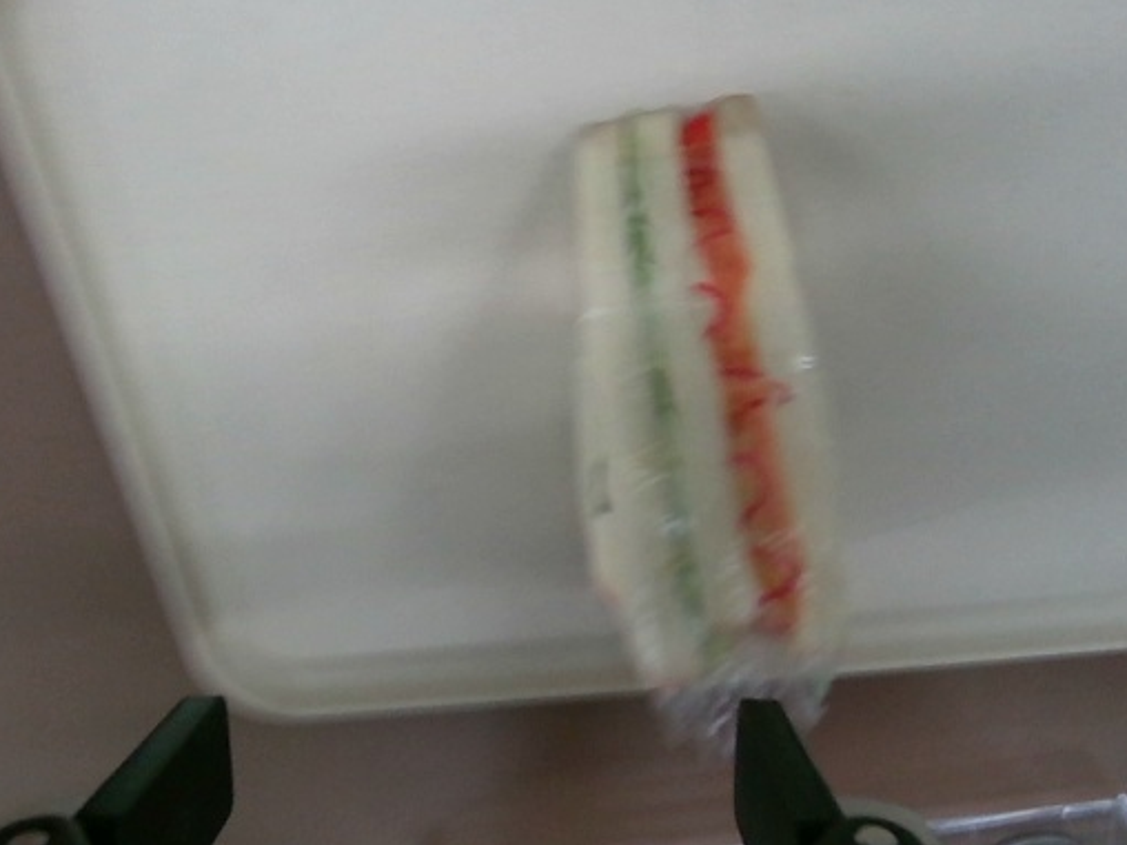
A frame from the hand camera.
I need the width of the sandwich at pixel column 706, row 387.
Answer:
The estimated width of the sandwich at pixel column 706, row 387 is 5.6 centimeters.
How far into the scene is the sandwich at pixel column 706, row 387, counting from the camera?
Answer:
The sandwich at pixel column 706, row 387 appears at a camera distance of 18.9 centimeters.
